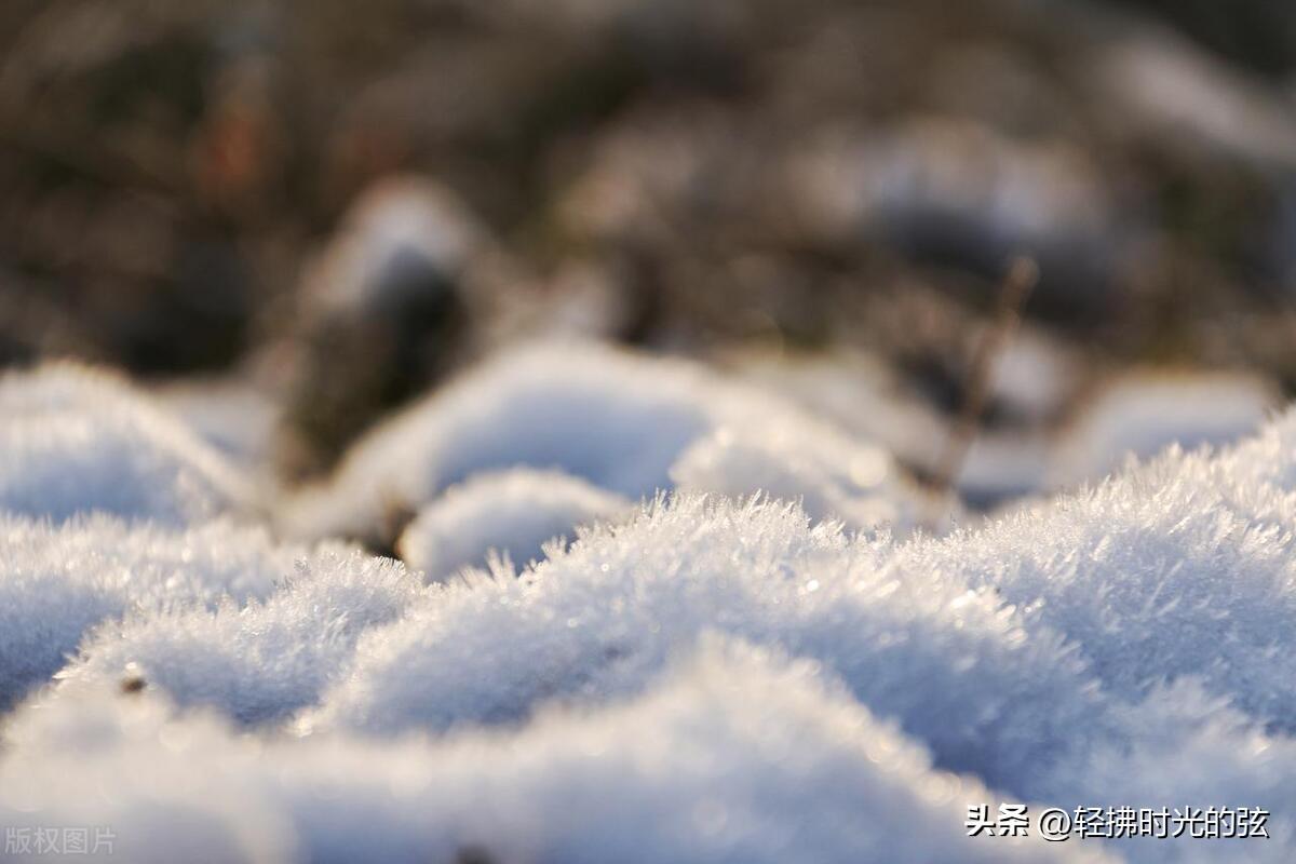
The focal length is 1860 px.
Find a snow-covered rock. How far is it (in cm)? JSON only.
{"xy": [569, 437], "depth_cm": 36.4}
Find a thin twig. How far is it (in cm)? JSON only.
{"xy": [984, 368], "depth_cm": 37.7}
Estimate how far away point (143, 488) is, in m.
0.334
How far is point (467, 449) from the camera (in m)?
0.363
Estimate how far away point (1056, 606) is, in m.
0.262
